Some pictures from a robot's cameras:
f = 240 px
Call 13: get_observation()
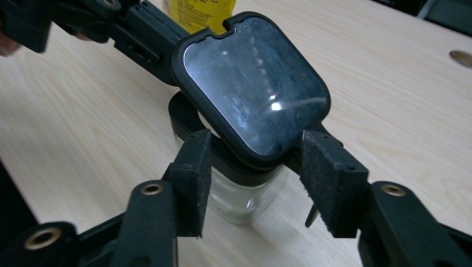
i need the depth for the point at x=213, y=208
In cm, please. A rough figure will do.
19 cm

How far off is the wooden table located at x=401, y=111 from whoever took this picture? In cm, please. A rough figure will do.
28 cm

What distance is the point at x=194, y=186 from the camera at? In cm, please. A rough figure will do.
7 cm

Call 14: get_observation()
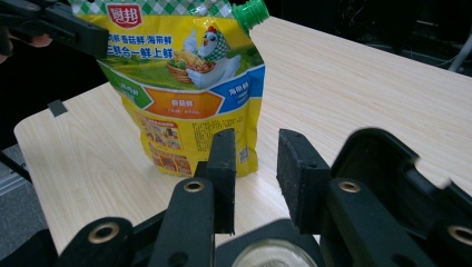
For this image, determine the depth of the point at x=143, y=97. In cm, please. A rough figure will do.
22 cm

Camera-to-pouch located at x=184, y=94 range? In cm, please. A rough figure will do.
21 cm

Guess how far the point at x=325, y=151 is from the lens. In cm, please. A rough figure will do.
31 cm

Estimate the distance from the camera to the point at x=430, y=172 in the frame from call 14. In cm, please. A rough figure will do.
28 cm

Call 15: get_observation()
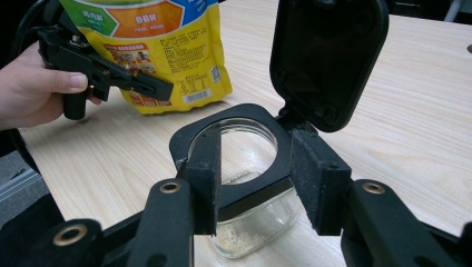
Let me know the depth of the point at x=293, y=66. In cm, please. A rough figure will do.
16 cm

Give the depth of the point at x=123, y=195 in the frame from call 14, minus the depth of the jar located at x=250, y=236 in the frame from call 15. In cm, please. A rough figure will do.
9 cm

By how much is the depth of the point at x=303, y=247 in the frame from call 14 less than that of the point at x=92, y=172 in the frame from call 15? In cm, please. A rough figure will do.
11 cm

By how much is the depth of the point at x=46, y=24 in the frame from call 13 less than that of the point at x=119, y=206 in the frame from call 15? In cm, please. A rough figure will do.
9 cm

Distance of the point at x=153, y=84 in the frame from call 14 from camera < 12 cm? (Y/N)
N

